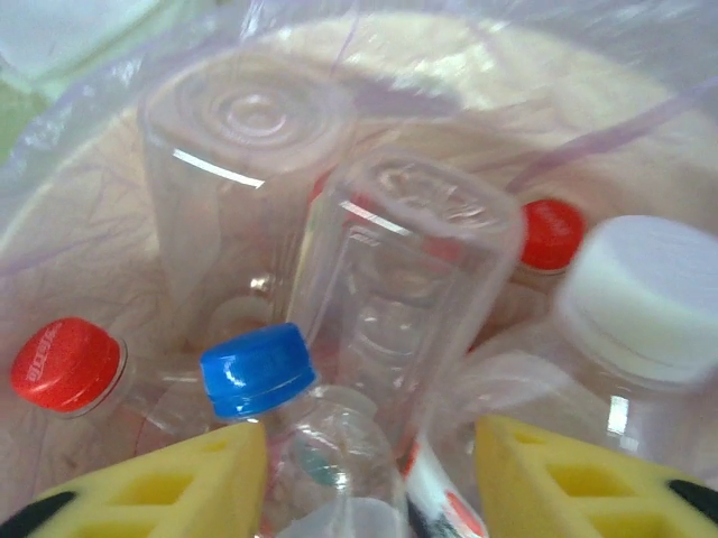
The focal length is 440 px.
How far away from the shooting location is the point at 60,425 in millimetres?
163

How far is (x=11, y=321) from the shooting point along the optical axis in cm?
14.3

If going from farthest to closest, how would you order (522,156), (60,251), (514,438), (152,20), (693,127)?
(152,20), (522,156), (60,251), (693,127), (514,438)

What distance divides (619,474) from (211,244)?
180 mm

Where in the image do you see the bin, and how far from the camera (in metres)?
[91,135], 0.144 metres

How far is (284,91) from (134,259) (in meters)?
0.092

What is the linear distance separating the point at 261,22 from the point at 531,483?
149 mm

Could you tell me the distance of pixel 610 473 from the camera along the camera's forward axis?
6.3cm

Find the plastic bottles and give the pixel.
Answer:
(404, 281)

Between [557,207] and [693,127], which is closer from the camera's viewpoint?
[693,127]

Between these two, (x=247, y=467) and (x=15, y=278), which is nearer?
(x=247, y=467)

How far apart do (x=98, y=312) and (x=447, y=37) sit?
16.7 centimetres

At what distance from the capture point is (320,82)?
0.532 feet

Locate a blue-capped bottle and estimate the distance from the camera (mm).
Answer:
(256,368), 121 mm

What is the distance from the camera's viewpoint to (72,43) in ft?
1.434

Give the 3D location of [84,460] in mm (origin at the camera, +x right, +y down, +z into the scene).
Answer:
(-109, 75, 169)

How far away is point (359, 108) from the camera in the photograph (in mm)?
177

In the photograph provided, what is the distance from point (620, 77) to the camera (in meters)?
0.132

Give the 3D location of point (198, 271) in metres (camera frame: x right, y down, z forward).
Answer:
(-0.079, 0.001, 0.211)

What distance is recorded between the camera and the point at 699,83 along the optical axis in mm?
122
